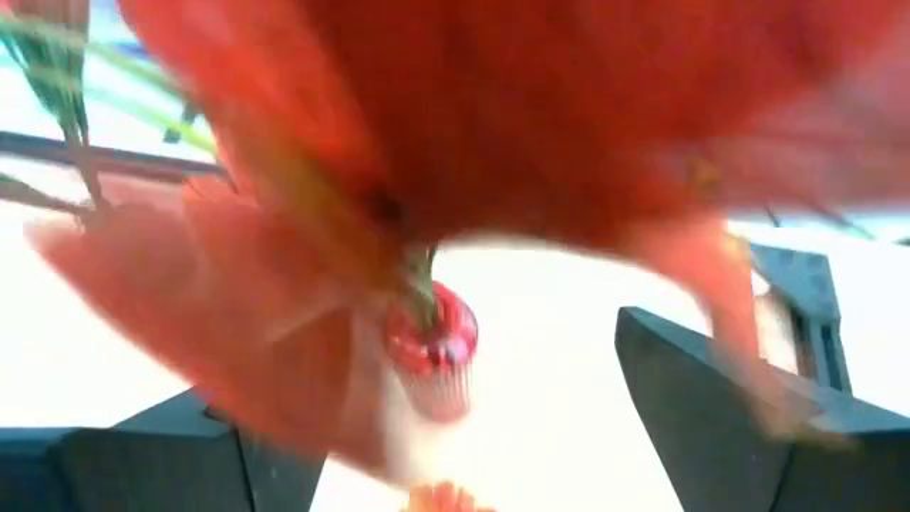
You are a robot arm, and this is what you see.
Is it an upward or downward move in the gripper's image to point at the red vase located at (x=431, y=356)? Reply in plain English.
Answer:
Per the wrist feed, pointing the jaws at the red vase located at (x=431, y=356) needs a move down.
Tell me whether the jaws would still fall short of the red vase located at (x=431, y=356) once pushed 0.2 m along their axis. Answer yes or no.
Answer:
No.
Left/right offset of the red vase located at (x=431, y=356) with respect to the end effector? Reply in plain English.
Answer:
To line the gripper up with the red vase located at (x=431, y=356), it needs to move 0.020 m to the left.
